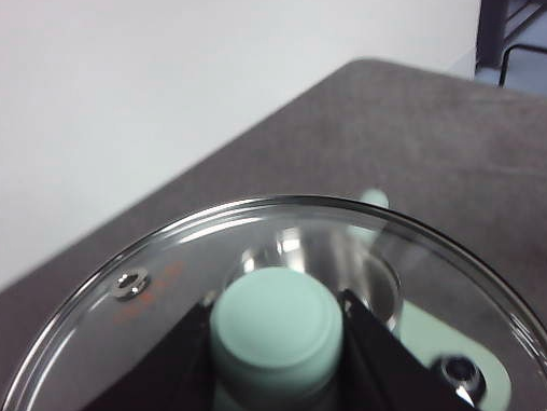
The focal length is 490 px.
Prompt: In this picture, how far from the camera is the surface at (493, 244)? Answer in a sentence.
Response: In this image, the depth of the surface at (493, 244) is roughly 61.6cm.

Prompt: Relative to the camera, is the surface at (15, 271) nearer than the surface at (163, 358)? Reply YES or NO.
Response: NO

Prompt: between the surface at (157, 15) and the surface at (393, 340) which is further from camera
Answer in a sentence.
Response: In terms of distance to the camera, between the surface at (157, 15) and the surface at (393, 340) the larger belongs to the surface at (157, 15).

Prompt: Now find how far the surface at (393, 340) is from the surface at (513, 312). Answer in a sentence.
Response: The Euclidean distance from the surface at (513, 312) to the surface at (393, 340) measures 8.5cm.

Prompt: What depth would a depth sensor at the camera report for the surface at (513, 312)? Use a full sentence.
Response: The camera's distance to the surface at (513, 312) comes out to 16.0cm.

